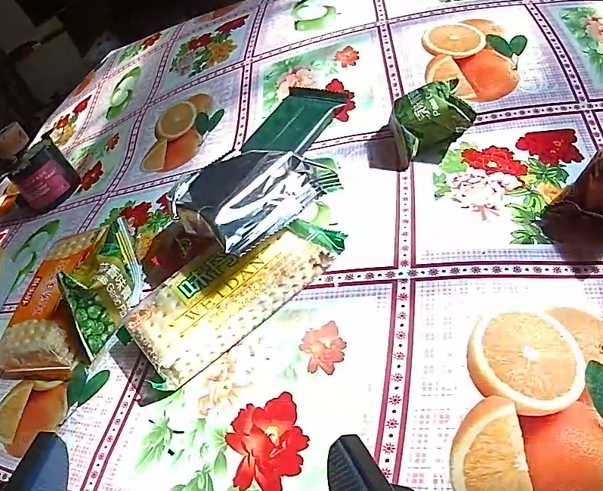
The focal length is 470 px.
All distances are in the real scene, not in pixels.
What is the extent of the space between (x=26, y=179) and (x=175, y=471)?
0.339 m

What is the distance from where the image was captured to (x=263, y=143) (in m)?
0.315

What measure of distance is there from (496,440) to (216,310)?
4.98 inches

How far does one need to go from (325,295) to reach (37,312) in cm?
17.5

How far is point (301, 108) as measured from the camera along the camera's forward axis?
0.326 m

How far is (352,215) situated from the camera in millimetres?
246

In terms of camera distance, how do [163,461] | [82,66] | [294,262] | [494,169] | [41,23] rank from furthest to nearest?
[82,66], [41,23], [494,169], [294,262], [163,461]

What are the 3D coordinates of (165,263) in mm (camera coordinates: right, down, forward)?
(-76, 10, 252)

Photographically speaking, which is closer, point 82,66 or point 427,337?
point 427,337

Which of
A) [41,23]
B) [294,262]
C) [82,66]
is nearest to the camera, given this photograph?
[294,262]

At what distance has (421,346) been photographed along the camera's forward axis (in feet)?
0.580

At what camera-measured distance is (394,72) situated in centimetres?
31.8

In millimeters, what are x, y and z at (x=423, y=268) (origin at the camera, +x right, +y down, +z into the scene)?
(55, 9, 205)

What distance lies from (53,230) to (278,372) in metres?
0.283

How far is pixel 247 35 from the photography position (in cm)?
42.9

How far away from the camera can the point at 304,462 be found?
15.6 centimetres

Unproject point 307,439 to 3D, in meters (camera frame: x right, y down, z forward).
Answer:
(0.004, 0.071, 0.163)

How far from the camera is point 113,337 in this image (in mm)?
238

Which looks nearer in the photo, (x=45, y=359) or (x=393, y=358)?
(x=393, y=358)

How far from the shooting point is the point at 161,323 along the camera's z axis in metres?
0.203

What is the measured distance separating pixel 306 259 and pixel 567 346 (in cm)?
12.0

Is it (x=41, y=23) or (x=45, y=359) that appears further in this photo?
(x=41, y=23)

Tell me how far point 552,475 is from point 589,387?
0.036 meters
